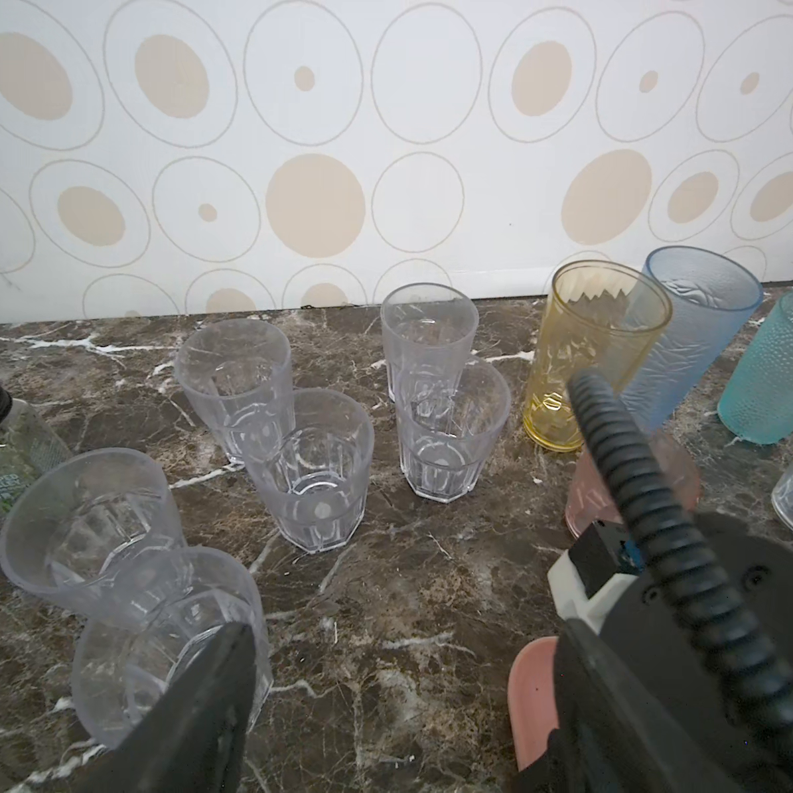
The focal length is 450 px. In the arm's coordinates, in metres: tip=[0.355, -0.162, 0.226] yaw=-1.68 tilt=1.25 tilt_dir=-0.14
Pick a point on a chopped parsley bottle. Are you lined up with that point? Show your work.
Chopped parsley bottle: pixel (1, 446)
Going straight down, the gripper lands at: (372, 789)
Error right in the image ≈ -0.246 m
Error up in the image ≈ 0.156 m
Image right, in the arm's axes = (cos(yaw), sin(yaw)) = (cos(-1.68), sin(-1.68)) = (-0.109, -0.994)
Image up, in the arm's axes = (-sin(yaw), cos(yaw)) = (0.994, -0.109)
Move = error right × image right + error up × image up = -0.246 × (-0.109, -0.994) + 0.156 × (0.994, -0.109) = (0.182, 0.228) m
Goal = tip + move = (0.355, -0.162) + (0.182, 0.228) = (0.537, 0.066) m
Length of the move = √(0.182² + 0.228²) = 0.292 m
Lined up (within 0.02 m)? 0.292 ≥ 0.02, so no
